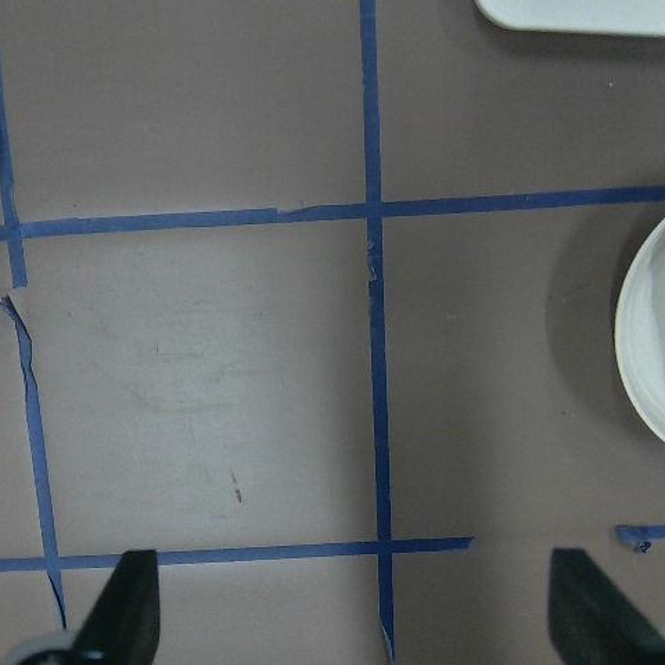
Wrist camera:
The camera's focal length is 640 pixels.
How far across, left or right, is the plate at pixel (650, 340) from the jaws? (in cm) 22.1 centimetres to the right to line up with the plate at pixel (650, 340).
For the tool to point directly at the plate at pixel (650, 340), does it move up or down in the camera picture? Up.
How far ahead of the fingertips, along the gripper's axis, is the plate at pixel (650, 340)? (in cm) 27.6 centimetres along the approach axis.
